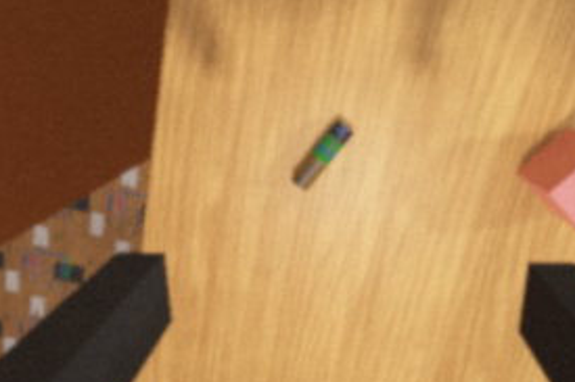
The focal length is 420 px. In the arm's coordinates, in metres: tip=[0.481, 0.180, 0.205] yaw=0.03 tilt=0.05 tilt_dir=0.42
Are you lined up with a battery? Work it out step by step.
Battery: pixel (323, 155)
Where the gripper would land: (334, 155)
Offset right in the picture ≈ -0.008 m
Offset up in the picture ≈ 0.000 m
Picture right, in the arm's axes = (cos(yaw), sin(yaw)) = (cos(0.03), sin(0.03)) = (1.000, 0.030)
Picture up, in the arm's axes = (-sin(yaw), cos(yaw)) = (-0.030, 1.000)
Move = offset right × picture right + offset up × picture up = -0.008 × (1.000, 0.030) + 0.000 × (-0.030, 1.000) = (-0.008, 0.000) m
Goal = tip + move = (0.481, 0.180) + (-0.008, 0.000) = (0.473, 0.180) m
Distance to move = √((-0.008)² + 0.000²) = 0.008 m
Lined up (within 0.02 m)? 0.008 < 0.02, so yes
